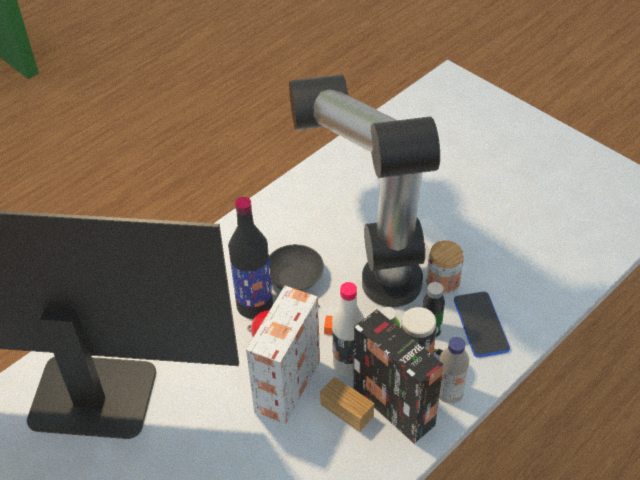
<question>In the actual world, the bottle at pixel x=249, y=264 is how far from the monitor at pixel x=110, y=311 (meters)?</question>
<answer>Roughly 0.31 m</answer>
<question>Which is further off, the spot at pixel x=76, y=207 or the monitor at pixel x=110, y=311?</question>
<answer>The spot at pixel x=76, y=207</answer>
<question>What distance is the bottle at pixel x=249, y=264 from the camera at (meters)?</question>
<answer>Roughly 1.82 m</answer>
<question>Compute the depth of the spot at pixel x=218, y=479 in camera coordinates. (in meters)</question>
<answer>Roughly 1.71 m</answer>
<question>Quick check: how far is the spot at pixel x=438, y=240 from the spot at pixel x=425, y=230 (meters)?</question>
<answer>Roughly 0.04 m</answer>
<question>From where this photo was taken, how far away is the spot at pixel x=425, y=230 (meters)?</question>
<answer>Roughly 2.04 m</answer>
